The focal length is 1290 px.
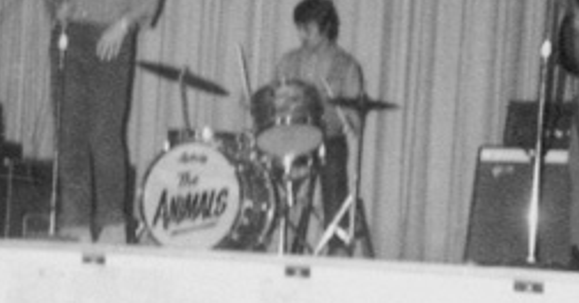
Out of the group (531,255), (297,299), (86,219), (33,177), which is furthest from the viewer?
(33,177)

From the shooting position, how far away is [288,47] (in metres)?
6.68

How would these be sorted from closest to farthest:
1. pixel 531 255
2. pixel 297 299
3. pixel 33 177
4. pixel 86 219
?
pixel 297 299, pixel 531 255, pixel 86 219, pixel 33 177

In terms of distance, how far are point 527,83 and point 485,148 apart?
719 mm

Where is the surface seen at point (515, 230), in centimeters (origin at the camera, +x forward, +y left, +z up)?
(562, -96, -33)

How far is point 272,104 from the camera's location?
17.7 feet

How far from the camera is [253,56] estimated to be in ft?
21.9

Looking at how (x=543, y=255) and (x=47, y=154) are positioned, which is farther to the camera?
(x=47, y=154)

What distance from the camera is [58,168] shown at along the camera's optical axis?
4.88 m

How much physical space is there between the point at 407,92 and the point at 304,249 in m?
1.16

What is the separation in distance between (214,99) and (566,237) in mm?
2060

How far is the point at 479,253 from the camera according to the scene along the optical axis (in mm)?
5650

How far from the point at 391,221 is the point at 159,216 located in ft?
5.00

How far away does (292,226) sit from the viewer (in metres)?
5.55

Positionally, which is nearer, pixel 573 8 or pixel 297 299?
pixel 297 299

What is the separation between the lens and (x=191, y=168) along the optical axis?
5.34 m

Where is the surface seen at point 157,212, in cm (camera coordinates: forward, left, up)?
(540, 56, -26)

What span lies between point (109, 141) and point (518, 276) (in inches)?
92.5

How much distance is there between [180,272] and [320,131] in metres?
2.22

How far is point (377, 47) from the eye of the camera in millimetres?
6583

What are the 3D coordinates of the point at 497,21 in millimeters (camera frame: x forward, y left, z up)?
(6442, -1024, 644)

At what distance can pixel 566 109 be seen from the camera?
235 inches

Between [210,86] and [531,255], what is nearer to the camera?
[531,255]
